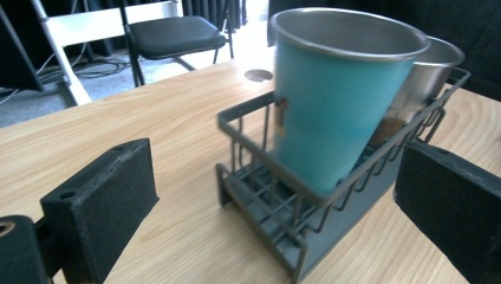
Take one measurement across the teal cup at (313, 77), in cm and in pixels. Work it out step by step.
True size ~ 7.1 cm
Endpoints: (276, 53), (380, 119)
Apparent size = sqrt((380 - 276)**2 + (119 - 53)**2) = 123 px
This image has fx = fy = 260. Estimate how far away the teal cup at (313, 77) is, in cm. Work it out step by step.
Distance from the camera = focal length * true size / apparent size = 260 * 7.1 / 123 = 15.0 cm
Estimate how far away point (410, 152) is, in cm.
8.3
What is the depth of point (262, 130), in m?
0.329
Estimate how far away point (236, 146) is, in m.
0.304
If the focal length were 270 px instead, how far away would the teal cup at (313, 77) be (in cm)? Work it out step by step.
Distance from the camera = focal length * true size / apparent size = 270 * 7.1 / 123 = 15.6 cm
